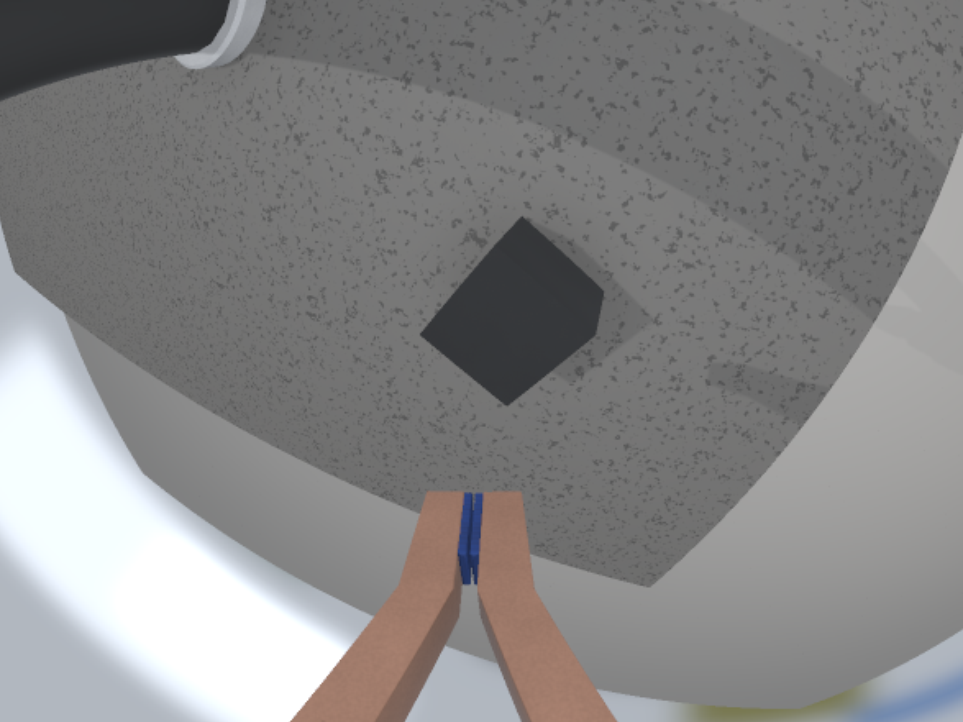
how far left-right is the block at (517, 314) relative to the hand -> 1.3 centimetres to the right
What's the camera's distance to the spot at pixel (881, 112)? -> 12.4 centimetres
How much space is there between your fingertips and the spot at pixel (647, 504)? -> 23.9 centimetres
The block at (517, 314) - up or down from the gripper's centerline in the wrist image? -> up
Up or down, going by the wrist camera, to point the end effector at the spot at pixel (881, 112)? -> up
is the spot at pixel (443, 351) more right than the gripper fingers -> no
